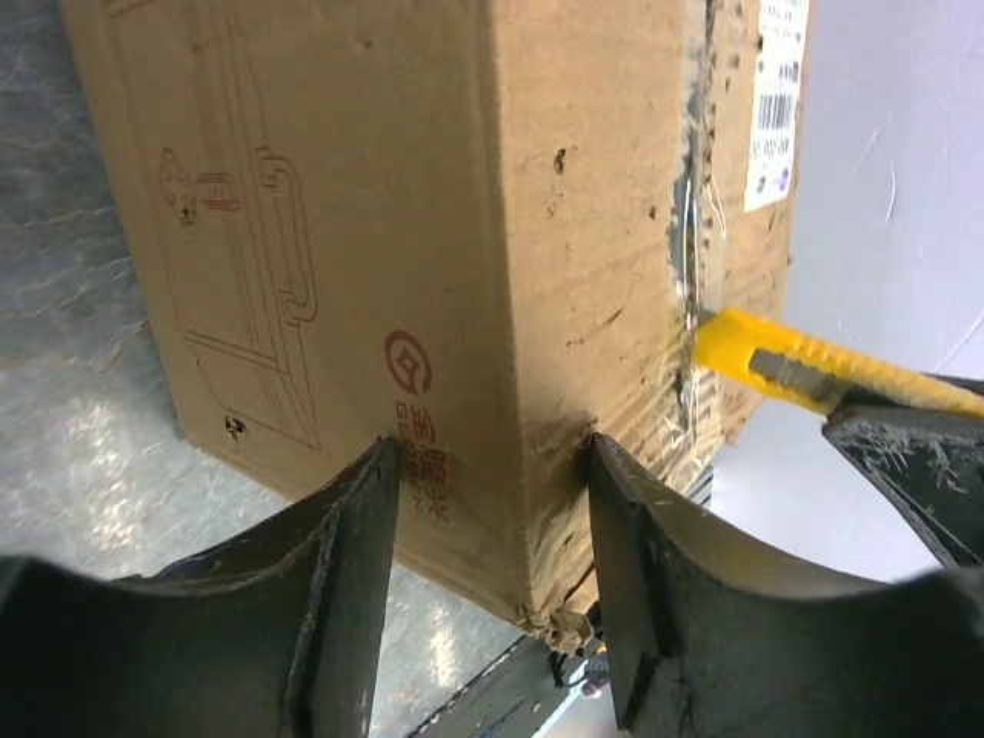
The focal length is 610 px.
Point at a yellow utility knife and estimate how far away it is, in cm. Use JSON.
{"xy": [804, 369], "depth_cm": 16.8}
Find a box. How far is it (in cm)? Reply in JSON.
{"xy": [442, 226], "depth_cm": 11.1}
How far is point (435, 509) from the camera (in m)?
0.143
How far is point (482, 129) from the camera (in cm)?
9.9
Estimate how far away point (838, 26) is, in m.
0.647
